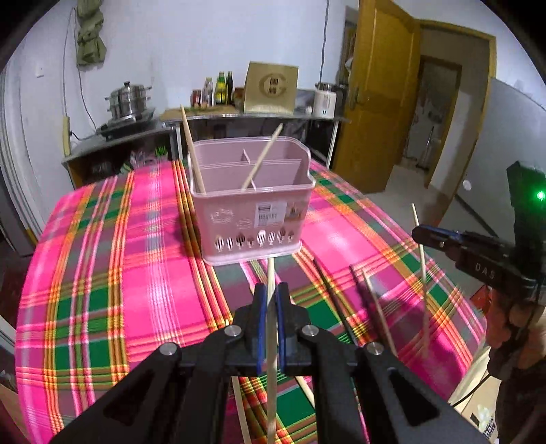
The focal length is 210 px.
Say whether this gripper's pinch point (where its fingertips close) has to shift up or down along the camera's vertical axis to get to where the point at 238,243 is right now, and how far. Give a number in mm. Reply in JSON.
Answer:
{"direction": "up", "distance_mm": 24}

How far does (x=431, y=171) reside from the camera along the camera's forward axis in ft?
7.361

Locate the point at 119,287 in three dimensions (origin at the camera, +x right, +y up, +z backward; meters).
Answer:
(-0.204, -0.071, -0.225)

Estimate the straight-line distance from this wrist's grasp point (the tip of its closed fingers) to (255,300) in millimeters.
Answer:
32

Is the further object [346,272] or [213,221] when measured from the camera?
[346,272]

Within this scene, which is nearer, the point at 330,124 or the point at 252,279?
the point at 252,279

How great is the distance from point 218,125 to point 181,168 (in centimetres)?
98.5

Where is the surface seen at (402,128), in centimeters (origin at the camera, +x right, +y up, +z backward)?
(125.4, 100.7, -150.6)

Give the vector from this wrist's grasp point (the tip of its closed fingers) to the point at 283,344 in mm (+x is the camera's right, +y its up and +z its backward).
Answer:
(5, -7, 57)

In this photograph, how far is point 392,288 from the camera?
0.262 metres

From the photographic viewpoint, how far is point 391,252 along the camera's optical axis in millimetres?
317

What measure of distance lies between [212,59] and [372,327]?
1620 millimetres

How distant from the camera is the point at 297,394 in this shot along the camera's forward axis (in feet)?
0.529

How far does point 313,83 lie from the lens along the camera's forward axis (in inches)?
53.36

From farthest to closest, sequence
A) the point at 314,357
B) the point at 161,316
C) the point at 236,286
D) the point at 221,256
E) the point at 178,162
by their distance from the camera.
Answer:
1. the point at 178,162
2. the point at 221,256
3. the point at 236,286
4. the point at 161,316
5. the point at 314,357

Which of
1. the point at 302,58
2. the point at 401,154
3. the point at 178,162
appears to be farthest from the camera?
the point at 401,154

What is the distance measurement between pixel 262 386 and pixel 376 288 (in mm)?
197

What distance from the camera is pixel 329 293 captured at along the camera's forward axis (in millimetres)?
253

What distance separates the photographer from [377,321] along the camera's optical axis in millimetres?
224

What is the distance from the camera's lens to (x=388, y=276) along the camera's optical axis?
0.915 feet

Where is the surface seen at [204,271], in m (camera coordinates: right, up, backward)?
(-0.086, -0.048, -0.264)

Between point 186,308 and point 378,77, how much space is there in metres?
1.776

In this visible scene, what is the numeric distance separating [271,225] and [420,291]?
0.839 ft

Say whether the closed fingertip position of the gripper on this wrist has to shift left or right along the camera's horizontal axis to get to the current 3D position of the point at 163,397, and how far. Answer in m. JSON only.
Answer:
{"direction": "left", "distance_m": 0.032}

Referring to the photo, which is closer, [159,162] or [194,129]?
[159,162]

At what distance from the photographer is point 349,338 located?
208 mm

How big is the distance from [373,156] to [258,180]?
1.744 meters
